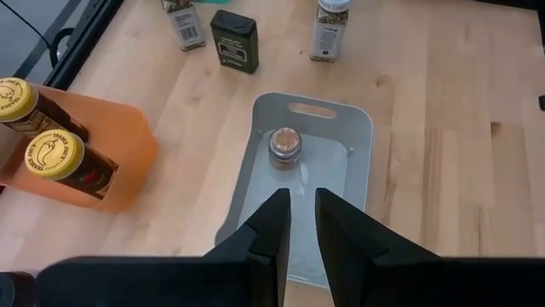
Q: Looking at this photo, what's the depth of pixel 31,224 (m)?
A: 0.343 m
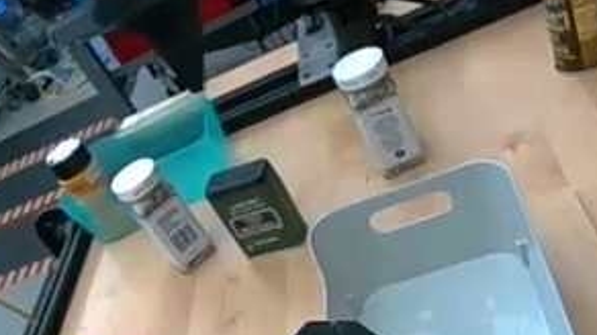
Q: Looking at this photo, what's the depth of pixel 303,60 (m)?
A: 0.823 m
